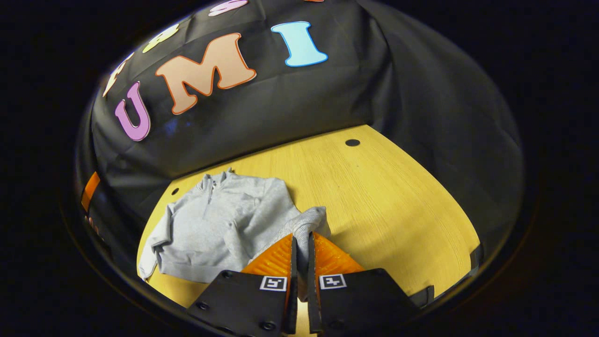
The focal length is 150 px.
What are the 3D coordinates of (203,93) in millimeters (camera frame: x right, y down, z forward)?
(-377, -346, 416)

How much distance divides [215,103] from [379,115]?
705mm

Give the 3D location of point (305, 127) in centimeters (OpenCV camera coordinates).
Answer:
(2.2, -21.1, 59.8)

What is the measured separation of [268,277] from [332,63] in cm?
66.7

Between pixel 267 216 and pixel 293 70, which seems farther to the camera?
pixel 293 70

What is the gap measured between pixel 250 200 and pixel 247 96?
1.410 feet

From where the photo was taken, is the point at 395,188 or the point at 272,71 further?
the point at 272,71

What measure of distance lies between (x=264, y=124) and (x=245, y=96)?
0.152 m

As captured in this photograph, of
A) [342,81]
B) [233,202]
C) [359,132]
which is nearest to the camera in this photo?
[233,202]

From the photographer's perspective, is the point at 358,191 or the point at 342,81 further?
the point at 342,81

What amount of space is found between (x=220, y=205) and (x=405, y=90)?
0.913 metres

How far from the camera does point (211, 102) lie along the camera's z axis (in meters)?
0.454

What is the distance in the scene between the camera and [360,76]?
459mm

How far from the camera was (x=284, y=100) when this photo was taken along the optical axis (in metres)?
0.511

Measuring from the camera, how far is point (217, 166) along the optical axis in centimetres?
65.5

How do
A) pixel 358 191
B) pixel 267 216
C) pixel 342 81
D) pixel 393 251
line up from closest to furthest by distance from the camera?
pixel 393 251, pixel 267 216, pixel 358 191, pixel 342 81

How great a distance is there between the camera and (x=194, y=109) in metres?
0.446

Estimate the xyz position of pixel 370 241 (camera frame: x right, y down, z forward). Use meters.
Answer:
(0.135, 0.149, 0.235)

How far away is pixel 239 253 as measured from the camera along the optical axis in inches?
8.47

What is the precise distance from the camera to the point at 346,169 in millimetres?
423

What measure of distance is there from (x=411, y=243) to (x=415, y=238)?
0.014 metres

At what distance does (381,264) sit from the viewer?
0.188m

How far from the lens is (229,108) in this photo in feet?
1.611
